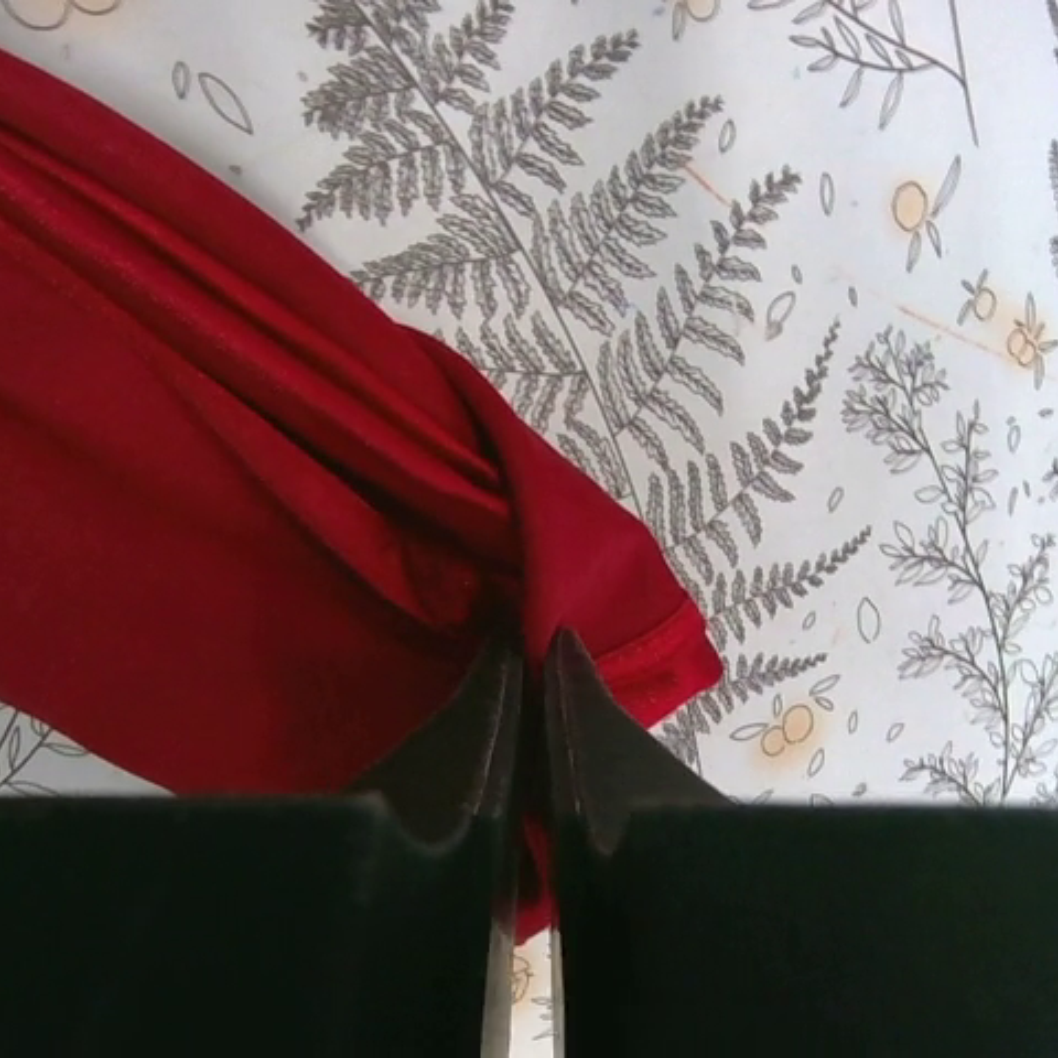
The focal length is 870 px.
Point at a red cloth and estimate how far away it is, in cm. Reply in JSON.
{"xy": [192, 505], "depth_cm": 12.6}
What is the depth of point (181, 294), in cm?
11.5
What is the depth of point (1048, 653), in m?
0.21
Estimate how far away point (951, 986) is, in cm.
3.0
